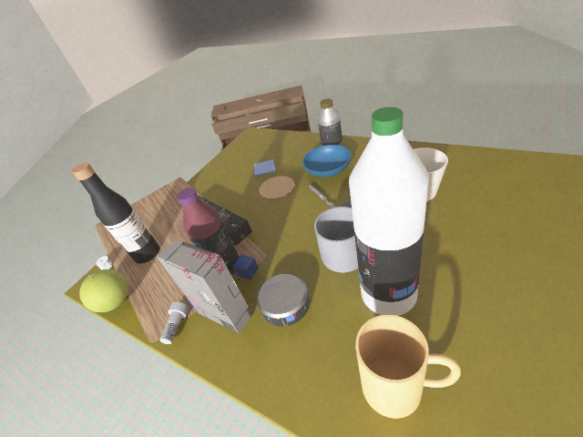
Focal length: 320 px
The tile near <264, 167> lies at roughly 864 mm from the camera.
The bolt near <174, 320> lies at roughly 543 mm from the camera.
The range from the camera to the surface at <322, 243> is 546 mm.
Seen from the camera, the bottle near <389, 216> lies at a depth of 356 mm.
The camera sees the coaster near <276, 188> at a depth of 791 mm.
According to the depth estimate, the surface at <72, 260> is 2226 mm from the camera.
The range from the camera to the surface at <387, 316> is 376 mm.
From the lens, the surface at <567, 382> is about 390 mm away.
